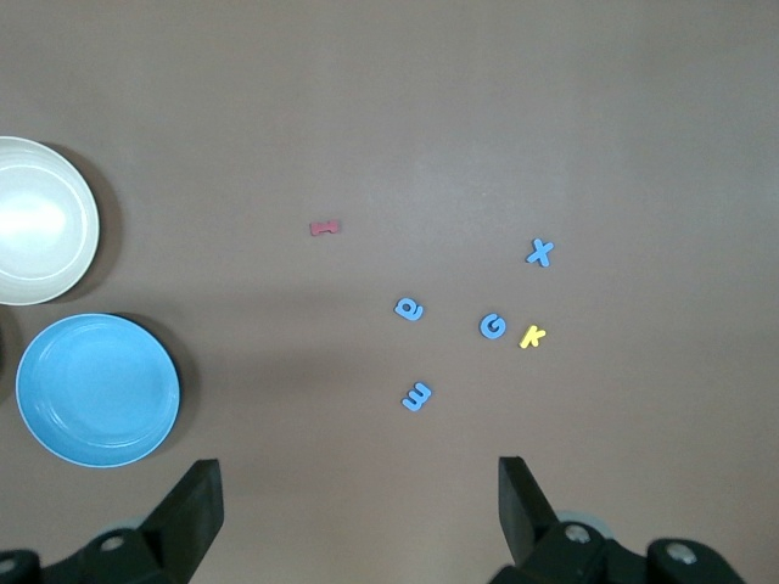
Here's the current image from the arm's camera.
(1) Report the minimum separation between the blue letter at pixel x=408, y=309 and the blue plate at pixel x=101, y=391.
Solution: about 0.288m
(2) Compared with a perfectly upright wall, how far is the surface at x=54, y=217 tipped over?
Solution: about 89 deg
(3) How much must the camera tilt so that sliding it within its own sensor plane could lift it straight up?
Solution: about 83 deg
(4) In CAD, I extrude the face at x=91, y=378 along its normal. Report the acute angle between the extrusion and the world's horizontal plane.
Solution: about 89 deg
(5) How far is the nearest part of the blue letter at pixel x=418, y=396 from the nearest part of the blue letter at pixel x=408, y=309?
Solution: about 0.084m
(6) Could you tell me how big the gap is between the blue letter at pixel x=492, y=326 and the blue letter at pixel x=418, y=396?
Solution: about 0.101m
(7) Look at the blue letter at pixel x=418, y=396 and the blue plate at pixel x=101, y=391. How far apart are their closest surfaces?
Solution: about 0.285m
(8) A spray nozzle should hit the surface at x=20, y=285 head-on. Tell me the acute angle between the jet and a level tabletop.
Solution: about 61 deg
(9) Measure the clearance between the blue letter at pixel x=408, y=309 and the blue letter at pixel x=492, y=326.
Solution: about 0.078m
